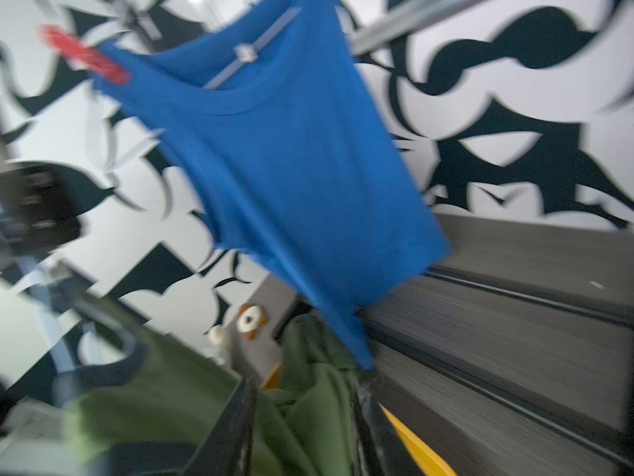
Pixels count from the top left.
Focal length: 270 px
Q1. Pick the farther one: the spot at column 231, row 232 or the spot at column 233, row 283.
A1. My answer is the spot at column 233, row 283.

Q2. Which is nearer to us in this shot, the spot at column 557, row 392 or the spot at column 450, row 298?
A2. The spot at column 557, row 392.

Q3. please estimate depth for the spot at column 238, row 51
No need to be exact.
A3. It's about 30 cm away.

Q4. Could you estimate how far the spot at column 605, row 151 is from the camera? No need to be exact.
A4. 41 cm or so.

